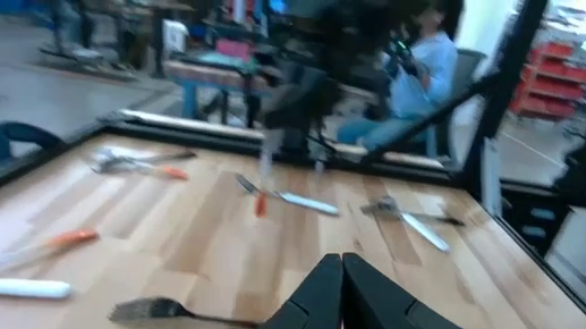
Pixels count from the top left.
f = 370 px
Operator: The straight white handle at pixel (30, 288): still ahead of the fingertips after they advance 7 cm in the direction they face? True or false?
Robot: true
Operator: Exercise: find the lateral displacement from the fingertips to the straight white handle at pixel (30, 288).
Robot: left 25.5 cm
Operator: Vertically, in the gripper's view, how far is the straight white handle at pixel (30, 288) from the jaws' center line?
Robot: down 11.9 cm
